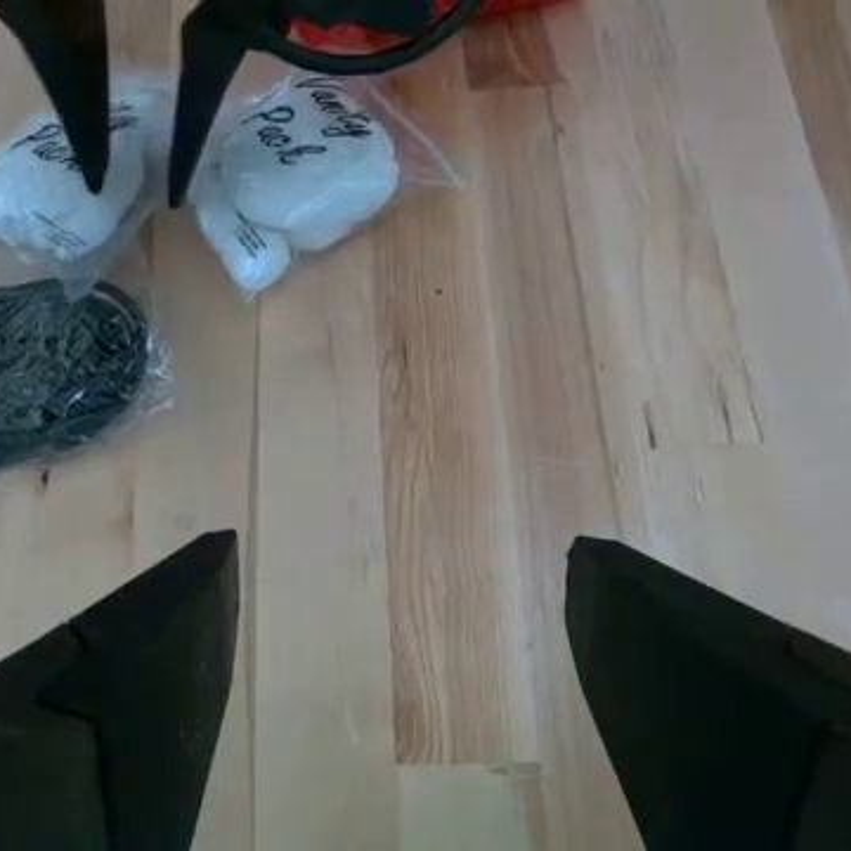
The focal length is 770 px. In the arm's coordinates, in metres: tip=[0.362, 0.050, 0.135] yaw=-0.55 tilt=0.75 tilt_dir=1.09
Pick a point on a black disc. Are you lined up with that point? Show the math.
Black disc: at (22, 369)
Where the gripper would land if lowered straight down: (391, 664)
Error right in the image: about -0.131 m
Error up in the image: about 0.101 m
Image right, in the arm's axes = (cos(yaw), sin(yaw)) = (cos(-0.55), sin(-0.55)) = (0.853, -0.523)
Image up, in the arm's axes = (-sin(yaw), cos(yaw)) = (0.523, 0.853)
Move = error right * image right + error up * image up = -0.131 * (0.853, -0.523) + 0.101 * (0.523, 0.853) = (-0.059, 0.155) m
New position = tip + move = (0.362, 0.050) + (-0.059, 0.155) = (0.303, 0.205) m
Distance to move = sqrt((-0.059)^2 + 0.155^2) = 0.166 m
Lined up (within 0.02 m)? 0.166 >= 0.02, so no
